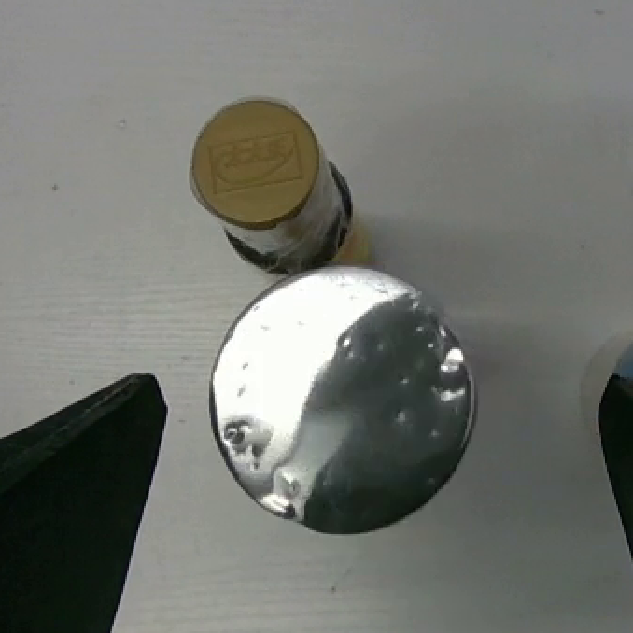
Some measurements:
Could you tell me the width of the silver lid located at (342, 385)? 5.4 cm.
